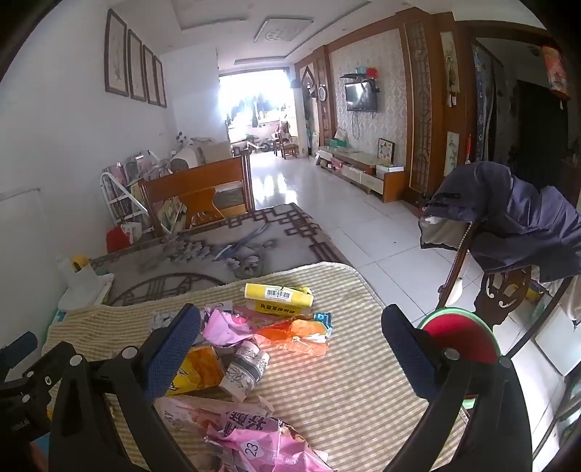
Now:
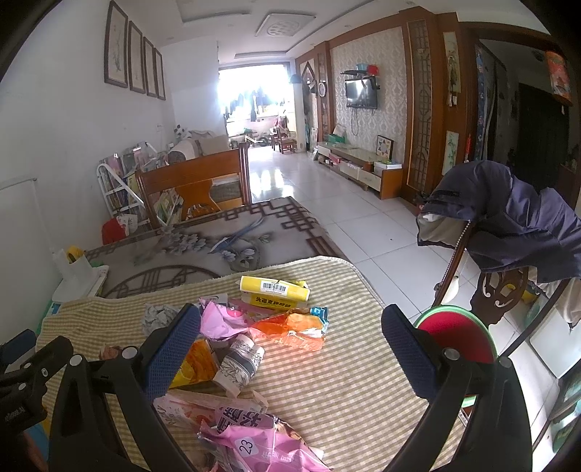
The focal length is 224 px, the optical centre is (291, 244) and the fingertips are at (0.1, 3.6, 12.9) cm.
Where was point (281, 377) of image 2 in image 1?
[286, 382]
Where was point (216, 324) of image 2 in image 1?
[221, 331]
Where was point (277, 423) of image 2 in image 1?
[282, 426]
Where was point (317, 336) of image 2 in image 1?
[321, 341]
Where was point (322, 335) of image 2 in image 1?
[326, 340]
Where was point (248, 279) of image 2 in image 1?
[253, 286]
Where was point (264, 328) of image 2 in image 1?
[269, 334]
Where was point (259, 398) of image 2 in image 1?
[264, 403]
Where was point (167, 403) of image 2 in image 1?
[174, 409]
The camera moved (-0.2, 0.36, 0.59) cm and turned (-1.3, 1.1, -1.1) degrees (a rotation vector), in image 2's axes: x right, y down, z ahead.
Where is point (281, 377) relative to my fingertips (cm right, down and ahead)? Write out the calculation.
Match in image 1: (286, 382)
Lens distortion: too large to triangulate
Depth by eye ≈ 27.2 cm
Right of the camera ≈ -1.4 cm
Down from the camera ≈ 18.6 cm
From the fingertips = (right, down, depth) - fingertips = (-1.4, 18.6, 27.2) - (0.1, 3.6, 12.9) = (-1.5, 15.0, 14.3) cm
Is that point where the fingertips would close? no
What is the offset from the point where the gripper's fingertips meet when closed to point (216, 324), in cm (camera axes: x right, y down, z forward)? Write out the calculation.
Match in image 1: (221, 331)
Lens distortion: small
Corrected for the turn = (221, 331) rotated by (1.3, -1.1, 1.1) degrees = (215, 324)
Shift in x = 215 - 216 = -1 px, too small to triangulate
Depth by eye ≈ 25.6 cm
Right of the camera ≈ -9.4 cm
Down from the camera ≈ 10.0 cm
From the fingertips = (right, down, depth) - fingertips = (-9.4, 10.0, 25.6) - (0.1, 3.6, 12.9) = (-9.5, 6.4, 12.7) cm
Is that point where the fingertips would close? no
